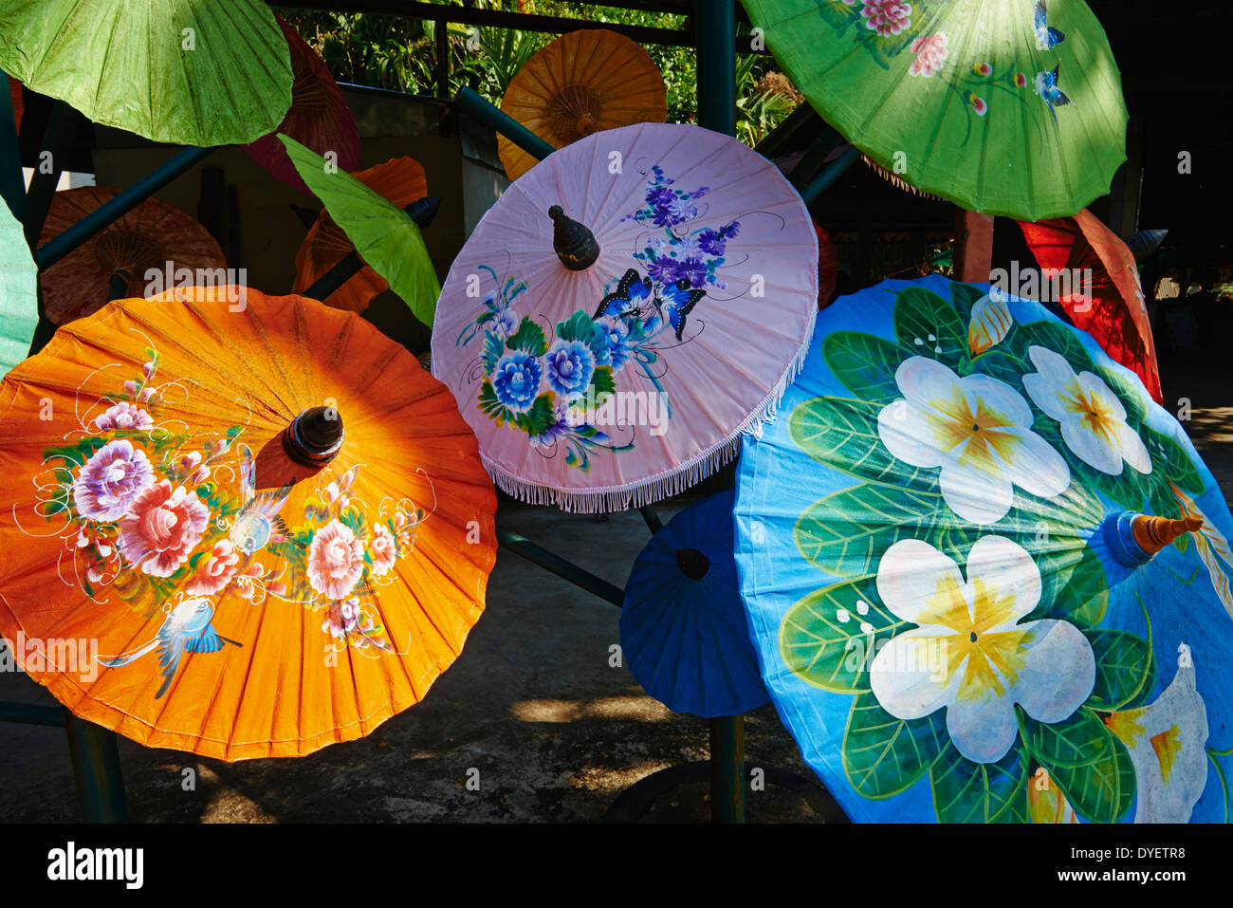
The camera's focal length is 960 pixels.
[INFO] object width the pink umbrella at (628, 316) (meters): 0.9
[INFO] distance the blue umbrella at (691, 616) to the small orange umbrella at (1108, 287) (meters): 1.5
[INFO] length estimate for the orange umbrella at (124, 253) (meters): 0.6
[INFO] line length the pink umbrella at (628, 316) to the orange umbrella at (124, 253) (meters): 1.9
